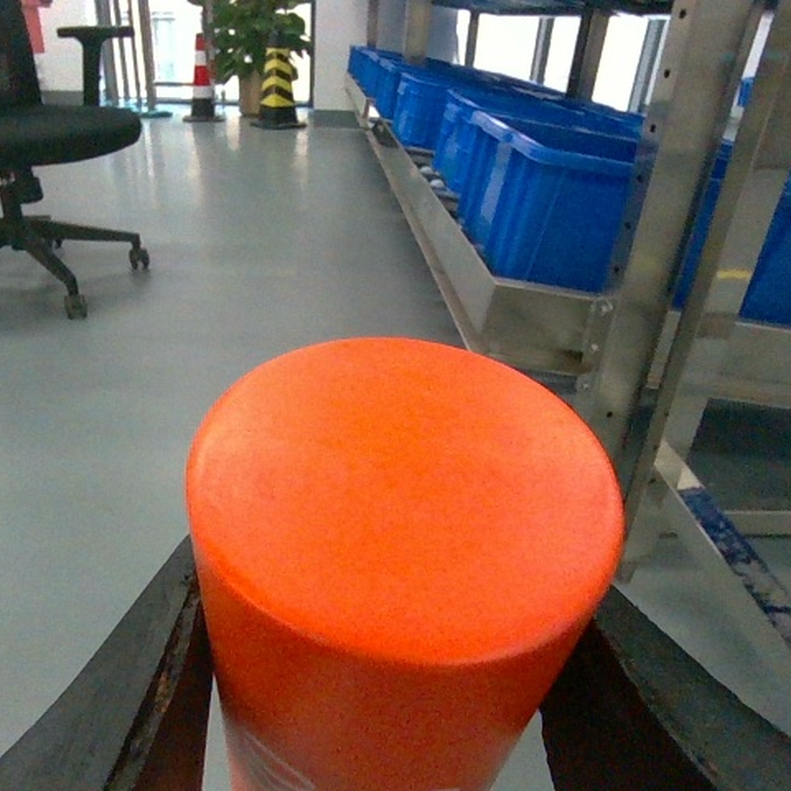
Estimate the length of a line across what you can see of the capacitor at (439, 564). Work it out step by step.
Real span ~ 4.1 cm
Edge pixels: (195, 564), (617, 564)
Span in the image = 617 - 195 = 422 px
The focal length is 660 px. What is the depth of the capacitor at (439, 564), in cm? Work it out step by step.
Depth = focal length * real span / span in the image = 660 * 4.1 / 422 = 6.4 cm
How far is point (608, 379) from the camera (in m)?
0.777
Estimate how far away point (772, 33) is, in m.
0.581
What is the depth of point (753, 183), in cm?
61.5
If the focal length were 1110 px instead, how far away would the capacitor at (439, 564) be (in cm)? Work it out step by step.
Depth = focal length * real span / span in the image = 1110 * 4.1 / 422 = 10.8 cm
